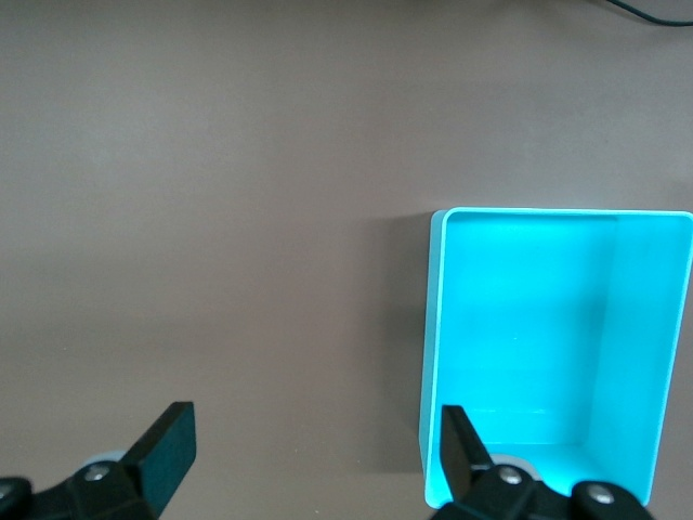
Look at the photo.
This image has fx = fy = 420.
- the turquoise bin seen at (x=554, y=309) axial distance ahead of gripper: 0.337 m.
- left or right from the fingertips to the turquoise bin seen at (x=554, y=309): Right.
